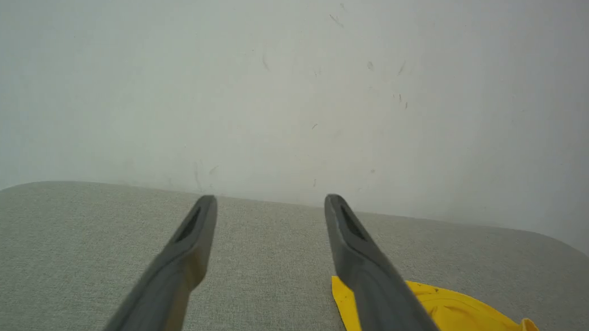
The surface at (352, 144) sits 0.609 m from the camera.
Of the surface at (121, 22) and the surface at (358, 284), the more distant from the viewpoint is the surface at (121, 22).
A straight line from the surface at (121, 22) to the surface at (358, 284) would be 0.591 m long.
